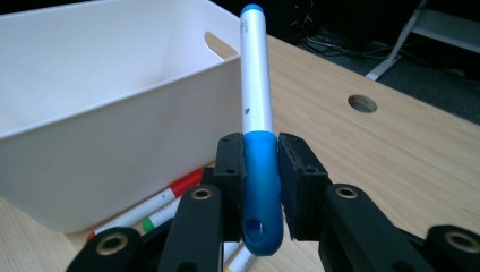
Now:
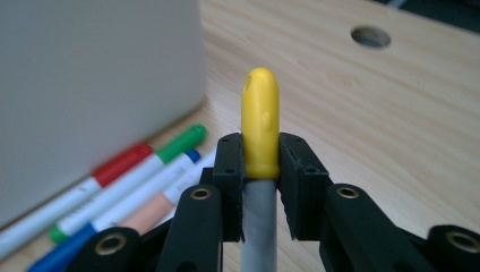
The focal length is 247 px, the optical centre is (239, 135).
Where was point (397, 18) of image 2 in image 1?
[381, 90]
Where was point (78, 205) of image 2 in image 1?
[160, 207]
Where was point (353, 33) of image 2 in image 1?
[349, 99]
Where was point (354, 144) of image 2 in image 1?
[350, 181]
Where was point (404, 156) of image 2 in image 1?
[385, 192]
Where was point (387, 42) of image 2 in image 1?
[375, 109]
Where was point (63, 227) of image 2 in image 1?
[152, 220]
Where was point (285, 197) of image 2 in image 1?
on the gripper
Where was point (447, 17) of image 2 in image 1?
[429, 82]
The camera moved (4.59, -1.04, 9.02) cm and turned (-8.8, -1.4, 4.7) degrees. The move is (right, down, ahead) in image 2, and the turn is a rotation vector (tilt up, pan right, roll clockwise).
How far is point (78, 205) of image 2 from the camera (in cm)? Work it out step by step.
Same point in image 1: (160, 207)
Lens distortion: small
With the camera's turn undone = (160, 207) rotated by (8.8, 1.4, -4.7) degrees = (174, 173)
Parallax in x = 174 - 78 = 96 px
Pixels from centre = 174 - 239 = -65 px
Depth = (focal length × move right - pixels from centre × move ahead) / parallax = (247 × 4.59 - (-65) × 9.02) / 96 = (1133.73 - (-586.3)) / 96 = 1720.03 / 96 = 17.9 cm
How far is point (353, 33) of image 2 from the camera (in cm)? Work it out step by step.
Same point in image 1: (349, 99)
Lens distortion: small
With the camera's turn undone = (349, 99) rotated by (8.8, 1.4, -4.7) degrees = (356, 49)
Parallax in y = 49 - 33 = 16 px
Pixels from centre = 49 - 135 = -86 px
Depth = (focal length × move down - pixels from centre × move ahead) / parallax = (247 × (-1.04) - (-86) × 9.02) / 16 = (-256.88 - (-775.72)) / 16 = 518.84 / 16 = 32.4 cm
